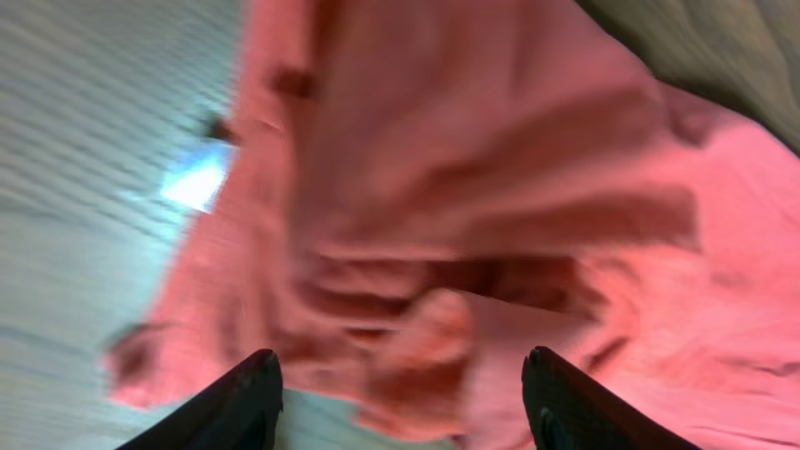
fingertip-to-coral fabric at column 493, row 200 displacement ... Right by 34mm, up by 14mm, forward by 69mm.
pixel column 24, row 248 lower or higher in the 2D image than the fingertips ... Higher.
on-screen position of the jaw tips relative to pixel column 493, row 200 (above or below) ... Below.
